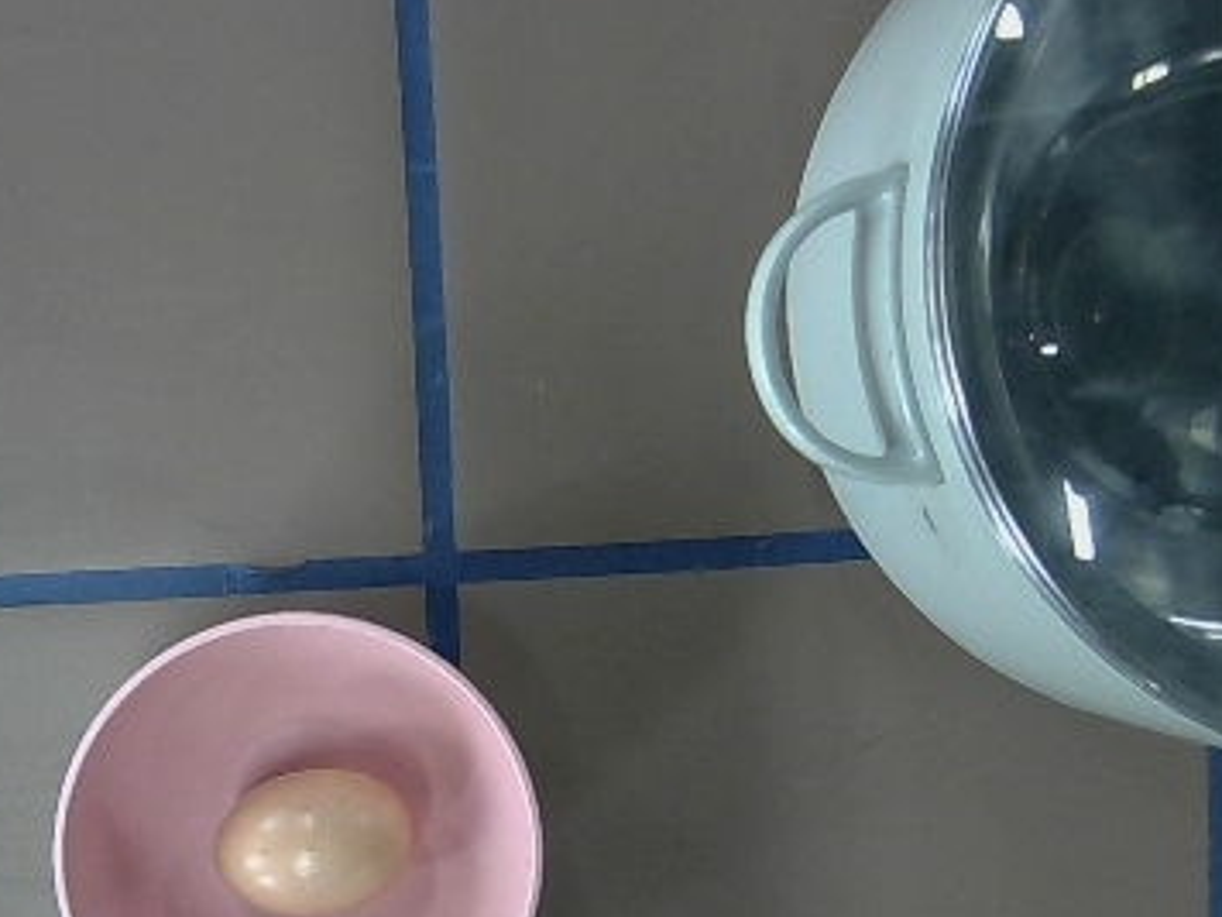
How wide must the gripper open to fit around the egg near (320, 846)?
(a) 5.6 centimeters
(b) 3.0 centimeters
a
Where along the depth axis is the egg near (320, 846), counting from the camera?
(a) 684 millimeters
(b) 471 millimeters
b
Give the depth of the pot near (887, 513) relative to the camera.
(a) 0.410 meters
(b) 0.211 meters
a
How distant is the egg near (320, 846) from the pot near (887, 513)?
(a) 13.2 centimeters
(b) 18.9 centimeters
b
